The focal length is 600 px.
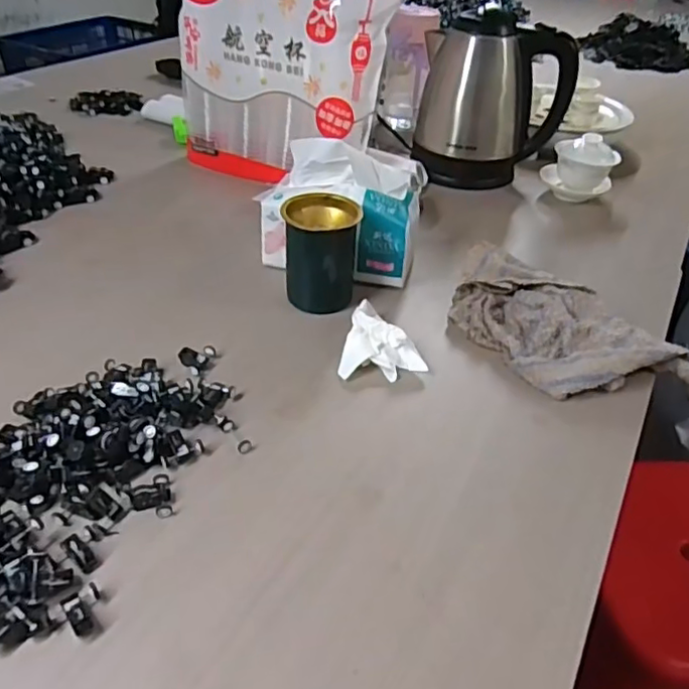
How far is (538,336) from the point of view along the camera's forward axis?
564mm

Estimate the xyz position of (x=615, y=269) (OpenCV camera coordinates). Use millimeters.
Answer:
(331, -91, 724)

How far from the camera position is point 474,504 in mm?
445

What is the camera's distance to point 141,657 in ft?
1.166

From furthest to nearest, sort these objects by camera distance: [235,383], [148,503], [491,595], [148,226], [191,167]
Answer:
1. [191,167]
2. [148,226]
3. [235,383]
4. [148,503]
5. [491,595]

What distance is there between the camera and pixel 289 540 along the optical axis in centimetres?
41.1

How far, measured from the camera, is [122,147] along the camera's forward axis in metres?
0.923

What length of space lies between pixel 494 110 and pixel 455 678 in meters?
0.735

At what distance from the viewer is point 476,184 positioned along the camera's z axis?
2.910 ft

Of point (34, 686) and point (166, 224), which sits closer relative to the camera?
point (34, 686)

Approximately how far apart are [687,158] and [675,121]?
0.256 metres

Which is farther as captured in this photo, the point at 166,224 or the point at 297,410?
the point at 166,224

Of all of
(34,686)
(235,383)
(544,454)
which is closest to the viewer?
(34,686)

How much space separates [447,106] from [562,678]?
728 mm

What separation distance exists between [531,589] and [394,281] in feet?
1.157

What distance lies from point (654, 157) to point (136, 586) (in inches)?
41.77

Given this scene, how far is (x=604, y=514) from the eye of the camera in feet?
1.442

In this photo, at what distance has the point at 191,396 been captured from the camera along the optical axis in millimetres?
484

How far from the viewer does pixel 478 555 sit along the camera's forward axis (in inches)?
16.22

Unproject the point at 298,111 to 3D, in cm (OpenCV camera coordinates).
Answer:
(-5.9, -30.4, 78.9)

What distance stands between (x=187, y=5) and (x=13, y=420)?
1.886 feet

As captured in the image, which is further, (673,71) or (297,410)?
(673,71)

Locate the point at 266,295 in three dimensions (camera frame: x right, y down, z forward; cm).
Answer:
(-8.1, -5.1, 63.7)
